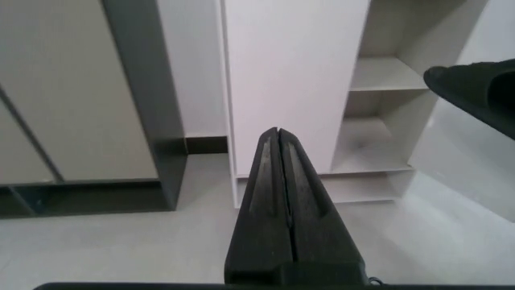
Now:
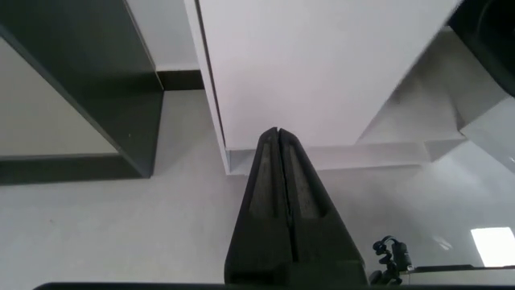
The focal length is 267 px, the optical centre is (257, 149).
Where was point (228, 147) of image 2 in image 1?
[238, 175]
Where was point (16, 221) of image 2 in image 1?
[62, 244]
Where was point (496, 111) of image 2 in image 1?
[422, 142]
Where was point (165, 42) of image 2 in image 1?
[194, 116]
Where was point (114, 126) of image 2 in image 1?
[159, 158]
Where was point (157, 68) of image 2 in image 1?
[186, 135]
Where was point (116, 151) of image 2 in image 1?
[156, 176]
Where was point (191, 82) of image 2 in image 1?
[209, 147]
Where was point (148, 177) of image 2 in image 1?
[173, 210]
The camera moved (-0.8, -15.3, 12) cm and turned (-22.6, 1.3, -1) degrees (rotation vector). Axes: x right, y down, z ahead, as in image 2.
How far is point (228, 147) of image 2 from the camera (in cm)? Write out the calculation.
In image 1: (238, 175)
Lens distortion: small
Without the rotation = (238, 175) rotated by (22.6, -1.3, 1) degrees = (231, 67)
Disparity in y = 67 - 147 = -80 px
Pixels from centre = 67 - 149 = -82 px
Depth = (focal length · move down - pixels from centre · move ahead) / disparity = (267 · (-15.3) - (-82) · 12) / (-80) = (-4085.1 - (-984)) / (-80) = -3101.1 / (-80) = 38.8 cm
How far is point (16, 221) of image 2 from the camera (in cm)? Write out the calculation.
In image 1: (62, 244)
Lens distortion: small
Without the rotation = (62, 244) rotated by (22.6, -1.3, 1) degrees = (63, 132)
Disparity in y = 132 - 221 = -89 px
Pixels from centre = 132 - 149 = -17 px
Depth = (focal length · move down - pixels from centre · move ahead) / disparity = (267 · (-15.3) - (-17) · 12) / (-89) = (-4085.1 - (-204)) / (-89) = -3881.1 / (-89) = 43.6 cm
